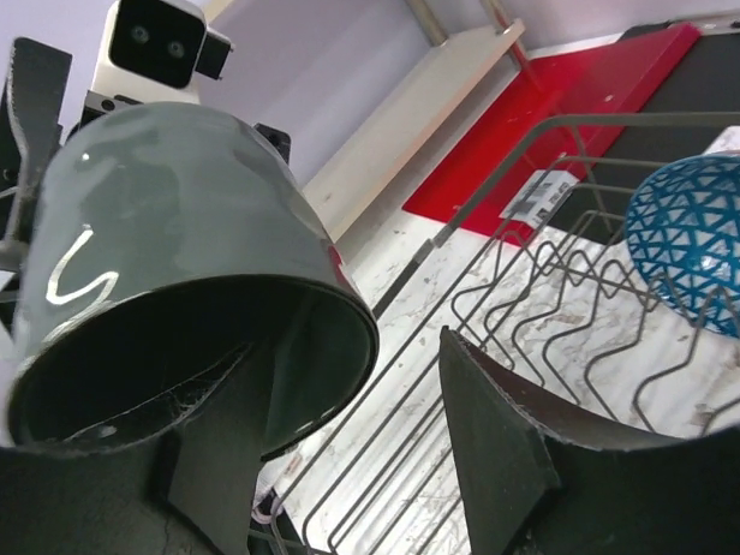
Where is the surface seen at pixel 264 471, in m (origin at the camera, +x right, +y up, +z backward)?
(-0.115, -0.212, -0.511)

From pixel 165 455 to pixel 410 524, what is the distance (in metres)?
0.355

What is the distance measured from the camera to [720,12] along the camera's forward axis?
1.672ft

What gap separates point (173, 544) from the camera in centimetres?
7.1

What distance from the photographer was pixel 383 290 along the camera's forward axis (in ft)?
1.924

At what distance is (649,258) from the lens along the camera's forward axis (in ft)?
1.044

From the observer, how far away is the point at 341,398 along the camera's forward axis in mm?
141

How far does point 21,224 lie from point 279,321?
8.1cm

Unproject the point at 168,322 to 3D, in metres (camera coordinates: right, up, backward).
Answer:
(-0.067, -0.015, -0.154)

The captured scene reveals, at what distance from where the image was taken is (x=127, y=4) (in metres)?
0.225

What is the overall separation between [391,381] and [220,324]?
0.341 metres

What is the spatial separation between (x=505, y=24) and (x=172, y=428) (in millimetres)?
747

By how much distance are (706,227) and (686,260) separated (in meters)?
0.024

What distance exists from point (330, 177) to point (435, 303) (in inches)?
13.09

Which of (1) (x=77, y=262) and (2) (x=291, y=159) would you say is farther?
(2) (x=291, y=159)

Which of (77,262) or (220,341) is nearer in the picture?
(77,262)

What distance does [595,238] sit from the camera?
0.432 m

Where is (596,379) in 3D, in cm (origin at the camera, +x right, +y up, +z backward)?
(16.9, -7.6, -35.1)

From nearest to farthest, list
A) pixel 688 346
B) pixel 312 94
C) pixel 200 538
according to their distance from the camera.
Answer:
1. pixel 200 538
2. pixel 688 346
3. pixel 312 94

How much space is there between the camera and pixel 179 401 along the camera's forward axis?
3.53 inches

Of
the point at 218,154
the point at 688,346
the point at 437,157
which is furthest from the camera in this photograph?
the point at 437,157

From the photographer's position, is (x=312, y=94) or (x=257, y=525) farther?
(x=312, y=94)

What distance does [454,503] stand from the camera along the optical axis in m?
0.350
